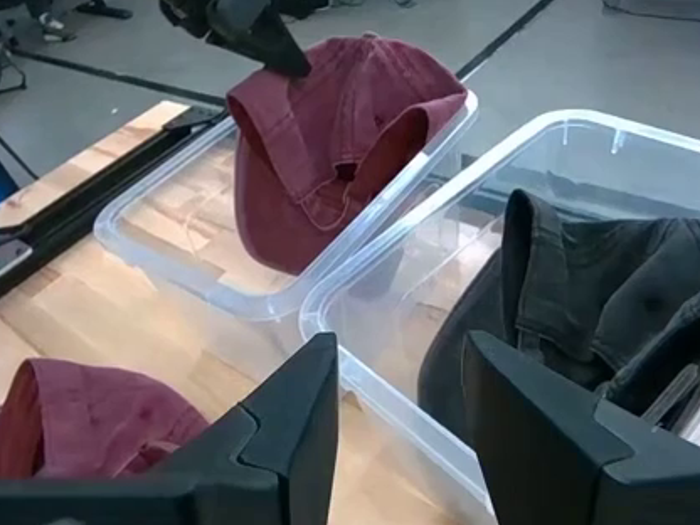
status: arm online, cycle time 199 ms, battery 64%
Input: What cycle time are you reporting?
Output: My cycle time is 199 ms.
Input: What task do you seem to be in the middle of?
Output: Sorting caps into bins, apparently by colour.
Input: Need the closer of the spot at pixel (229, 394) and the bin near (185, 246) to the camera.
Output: the spot at pixel (229, 394)
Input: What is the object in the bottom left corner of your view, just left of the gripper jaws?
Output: A maroon cap.
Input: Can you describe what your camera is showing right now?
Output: Dark gripper jaws are in front of a wooden tabletop with two clear plastic bins, with maroon caps at the top and bottom left and a dark cap in the bin on the right.
